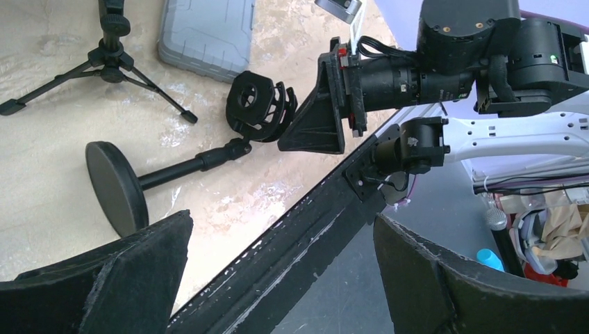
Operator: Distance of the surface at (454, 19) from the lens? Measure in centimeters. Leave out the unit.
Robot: 22.3
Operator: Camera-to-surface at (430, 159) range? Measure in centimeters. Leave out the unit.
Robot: 47.0
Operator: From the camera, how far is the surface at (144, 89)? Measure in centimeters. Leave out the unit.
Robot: 39.1
